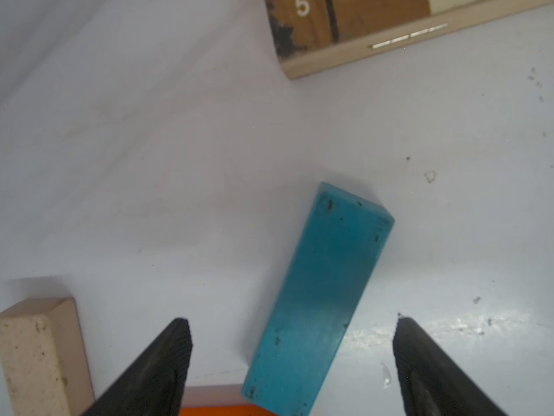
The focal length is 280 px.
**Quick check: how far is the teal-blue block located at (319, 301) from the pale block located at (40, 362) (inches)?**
approx. 5.1 inches

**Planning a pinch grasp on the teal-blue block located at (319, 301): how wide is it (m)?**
approx. 0.029 metres

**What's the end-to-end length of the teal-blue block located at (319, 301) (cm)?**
approx. 9.1 centimetres

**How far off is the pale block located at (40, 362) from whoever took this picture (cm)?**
approx. 12.6 centimetres

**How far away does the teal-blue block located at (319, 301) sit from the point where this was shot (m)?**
approx. 0.109 metres

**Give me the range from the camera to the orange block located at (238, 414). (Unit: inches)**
approx. 5.2 inches

